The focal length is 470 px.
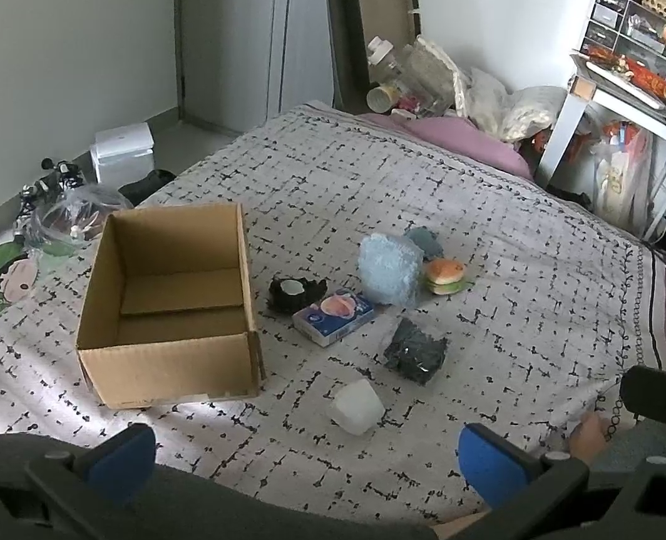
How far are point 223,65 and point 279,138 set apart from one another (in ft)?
3.237

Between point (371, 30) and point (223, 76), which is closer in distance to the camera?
point (371, 30)

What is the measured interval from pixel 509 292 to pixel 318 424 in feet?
0.966

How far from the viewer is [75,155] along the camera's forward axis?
1390 millimetres

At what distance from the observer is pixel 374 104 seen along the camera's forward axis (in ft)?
3.301

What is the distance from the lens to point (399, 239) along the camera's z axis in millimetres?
497

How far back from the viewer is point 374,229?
62.6cm

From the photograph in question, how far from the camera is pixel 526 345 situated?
1.599 feet

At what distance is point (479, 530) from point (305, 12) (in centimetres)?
149.2

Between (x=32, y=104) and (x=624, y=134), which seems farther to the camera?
(x=32, y=104)

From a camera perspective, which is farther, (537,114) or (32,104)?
(32,104)

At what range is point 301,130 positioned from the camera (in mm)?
801

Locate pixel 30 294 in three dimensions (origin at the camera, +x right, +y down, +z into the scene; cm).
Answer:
(-35.5, 2.0, 46.6)

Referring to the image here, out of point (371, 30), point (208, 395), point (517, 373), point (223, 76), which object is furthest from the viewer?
point (223, 76)

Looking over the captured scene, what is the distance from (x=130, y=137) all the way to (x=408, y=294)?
1252 mm

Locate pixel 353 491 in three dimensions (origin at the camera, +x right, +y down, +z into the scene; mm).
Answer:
(18, 180, 349)

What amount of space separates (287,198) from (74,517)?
24.19 inches

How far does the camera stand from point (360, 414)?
0.383 m

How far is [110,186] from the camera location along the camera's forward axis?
1317mm

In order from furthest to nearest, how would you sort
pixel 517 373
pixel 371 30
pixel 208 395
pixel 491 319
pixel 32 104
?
pixel 32 104 → pixel 371 30 → pixel 491 319 → pixel 517 373 → pixel 208 395

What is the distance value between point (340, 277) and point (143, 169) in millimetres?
1060

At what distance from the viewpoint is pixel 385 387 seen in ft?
1.436

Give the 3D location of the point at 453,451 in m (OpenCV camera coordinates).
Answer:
(0.108, 0.158, 0.379)
